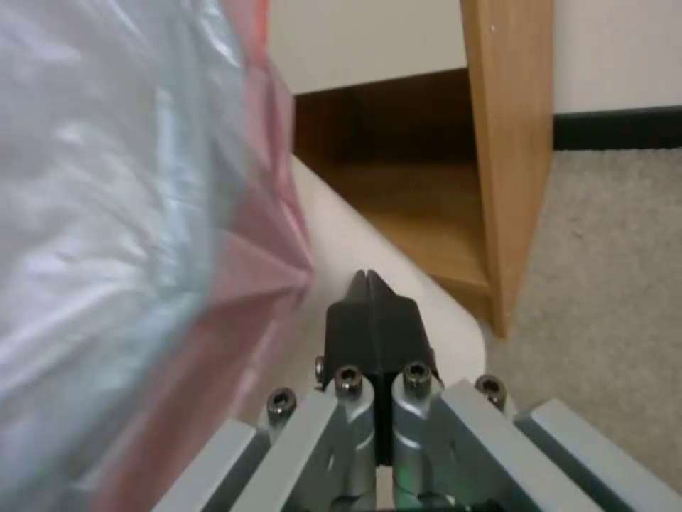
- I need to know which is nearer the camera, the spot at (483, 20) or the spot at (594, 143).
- The spot at (483, 20).
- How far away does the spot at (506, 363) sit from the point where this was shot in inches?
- 17.0in.
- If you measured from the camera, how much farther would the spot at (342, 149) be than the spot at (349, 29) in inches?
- 16.8in.
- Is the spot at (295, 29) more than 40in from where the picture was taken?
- No.
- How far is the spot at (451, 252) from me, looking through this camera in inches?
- 19.5in.
